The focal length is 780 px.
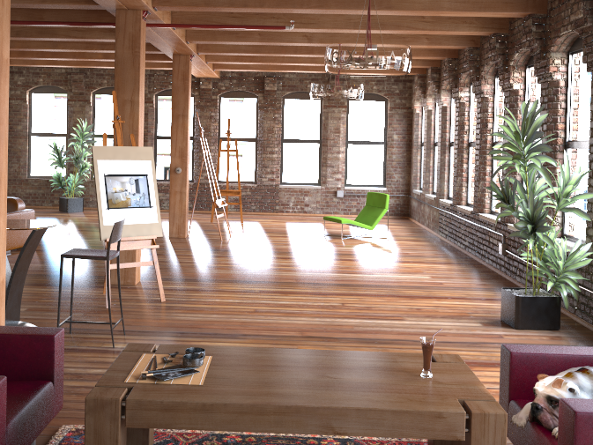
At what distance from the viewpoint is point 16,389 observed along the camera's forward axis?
12.8 ft

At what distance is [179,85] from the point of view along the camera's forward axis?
12.9 m

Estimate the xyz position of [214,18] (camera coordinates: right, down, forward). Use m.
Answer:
(-1.06, -2.64, 9.90)

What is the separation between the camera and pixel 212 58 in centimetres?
1428

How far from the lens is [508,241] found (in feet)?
33.1

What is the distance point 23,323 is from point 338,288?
12.3 ft

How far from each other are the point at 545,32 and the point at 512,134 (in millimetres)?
2168

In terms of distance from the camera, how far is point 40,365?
411cm

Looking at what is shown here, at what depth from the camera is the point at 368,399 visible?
342 cm

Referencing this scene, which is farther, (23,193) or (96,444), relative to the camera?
(23,193)

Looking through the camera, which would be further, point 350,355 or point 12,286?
point 12,286

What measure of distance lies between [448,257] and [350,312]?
442 cm

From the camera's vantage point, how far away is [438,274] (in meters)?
10.2

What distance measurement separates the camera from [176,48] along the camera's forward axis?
12.0 metres

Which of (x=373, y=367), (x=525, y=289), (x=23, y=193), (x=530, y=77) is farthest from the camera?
(x=23, y=193)

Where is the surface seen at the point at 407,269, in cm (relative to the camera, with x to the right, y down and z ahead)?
(148, 62, 1059)

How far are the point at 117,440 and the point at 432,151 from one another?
13236mm

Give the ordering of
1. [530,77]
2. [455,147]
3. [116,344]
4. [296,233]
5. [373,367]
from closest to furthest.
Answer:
[373,367]
[116,344]
[530,77]
[455,147]
[296,233]

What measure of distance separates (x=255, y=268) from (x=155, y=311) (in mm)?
2887

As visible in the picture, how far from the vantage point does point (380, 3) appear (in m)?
8.48

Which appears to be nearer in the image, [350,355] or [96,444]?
[96,444]

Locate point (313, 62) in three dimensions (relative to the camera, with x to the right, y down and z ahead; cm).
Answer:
(31, -297, 1431)

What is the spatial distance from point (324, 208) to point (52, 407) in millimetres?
14063
